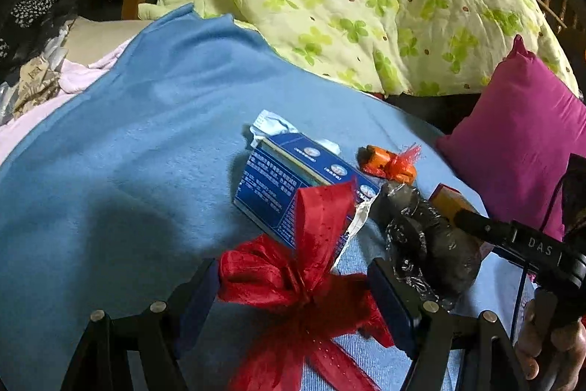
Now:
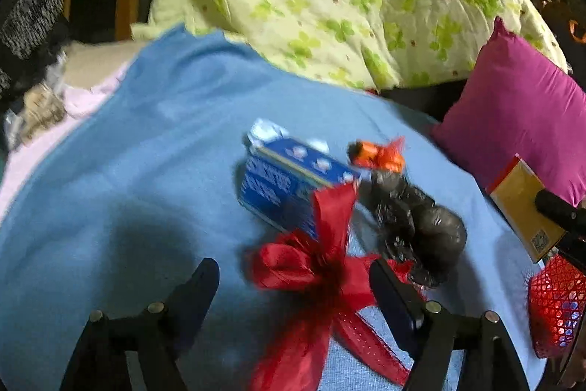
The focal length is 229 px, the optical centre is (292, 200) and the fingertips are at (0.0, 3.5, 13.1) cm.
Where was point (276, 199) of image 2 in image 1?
[276, 203]
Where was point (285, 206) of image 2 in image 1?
[285, 212]
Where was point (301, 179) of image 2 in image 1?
[308, 182]
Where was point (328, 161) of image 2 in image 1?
[343, 166]
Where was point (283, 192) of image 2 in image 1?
[285, 195]
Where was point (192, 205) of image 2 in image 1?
[178, 201]
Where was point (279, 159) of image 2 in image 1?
[287, 157]
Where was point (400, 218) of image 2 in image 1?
[411, 239]
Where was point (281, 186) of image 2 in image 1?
[284, 188]
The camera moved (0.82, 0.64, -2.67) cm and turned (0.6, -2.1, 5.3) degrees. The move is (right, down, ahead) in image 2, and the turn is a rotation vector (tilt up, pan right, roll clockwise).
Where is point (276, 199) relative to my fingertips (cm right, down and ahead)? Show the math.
Same point in image 1: (276, 203)
Lens distortion: small
Without the rotation = (276, 203) rotated by (-0.6, 2.1, -5.3) degrees = (285, 206)
Parallax in x = 285 - 276 = 9 px, too small to triangulate
Depth ≈ 18.1 cm
Right of the camera = (x - centre x) · depth / focal length = (276 - 292) · 18.1 / 229 = -1.3 cm
Down from the camera = (y - centre y) · depth / focal length = (199 - 200) · 18.1 / 229 = -0.1 cm
From the fingertips = (right, down, depth) - fingertips = (-1.3, -0.1, 18.1) - (0.0, 3.5, 13.1) = (-1.3, -3.6, 5.0) cm
Between the fingers? no
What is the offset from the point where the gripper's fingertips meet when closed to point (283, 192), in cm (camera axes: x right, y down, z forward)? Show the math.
Same point in image 1: (285, 195)
Lens distortion: too large to triangulate
Depth ≈ 17.6 cm
Right of the camera = (x - centre x) · depth / focal length = (283 - 292) · 17.6 / 229 = -0.7 cm
Down from the camera = (y - centre y) · depth / focal length = (192 - 200) · 17.6 / 229 = -0.6 cm
From the fingertips = (right, down, depth) - fingertips = (-0.7, -0.6, 17.6) - (0.0, 3.5, 13.1) = (-0.7, -4.1, 4.5) cm
Between the fingers? no
